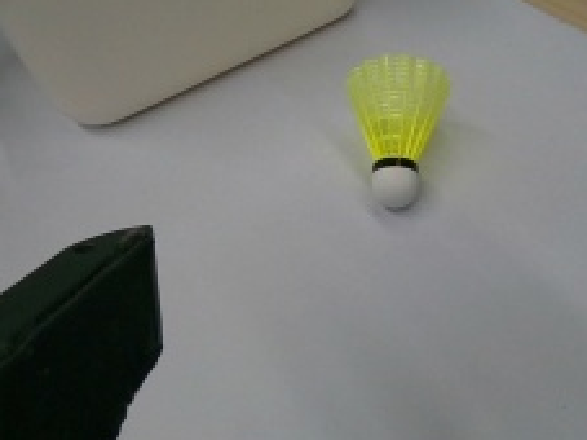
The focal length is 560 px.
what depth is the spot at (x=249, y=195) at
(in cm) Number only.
34.1

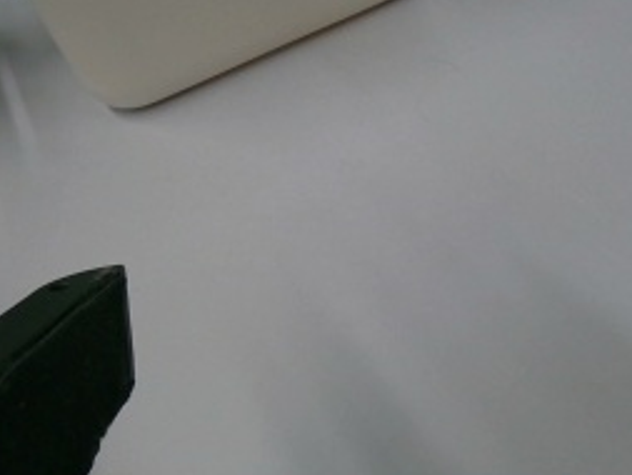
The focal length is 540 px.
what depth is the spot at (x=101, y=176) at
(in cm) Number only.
30.7

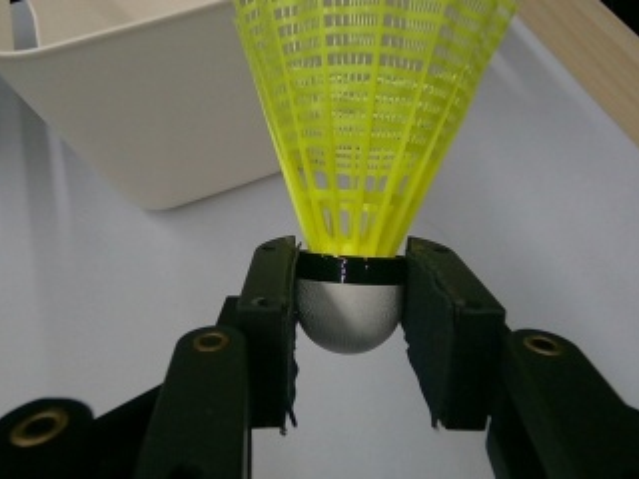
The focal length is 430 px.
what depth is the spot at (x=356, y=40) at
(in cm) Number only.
7.4

